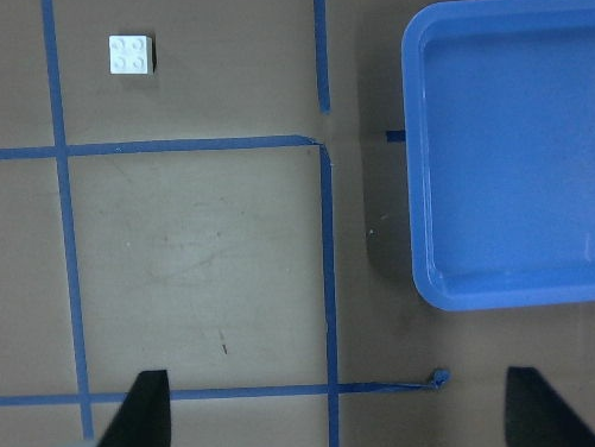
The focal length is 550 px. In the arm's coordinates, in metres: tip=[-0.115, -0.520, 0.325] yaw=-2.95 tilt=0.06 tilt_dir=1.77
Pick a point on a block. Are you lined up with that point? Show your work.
Block: pixel (130, 51)
Where the gripper would land: (311, 178)
Gap right in the image ≈ -0.155 m
Gap up in the image ≈ 0.115 m
Image right, in the arm's axes = (cos(yaw), sin(yaw)) = (cos(-2.95), sin(-2.95)) = (-0.982, -0.190)
Image up, in the arm's axes = (-sin(yaw), cos(yaw)) = (0.190, -0.982)
Move = gap right × image right + gap up × image up = -0.155 × (-0.982, -0.190) + 0.115 × (0.190, -0.982) = (0.174, -0.083) m
Goal = tip + move = (-0.115, -0.520) + (0.174, -0.083) = (0.059, -0.603) m
Length of the move = √(0.174² + (-0.083)²) = 0.193 m
Lined up (within 0.02 m)? 0.193 ≥ 0.02, so no
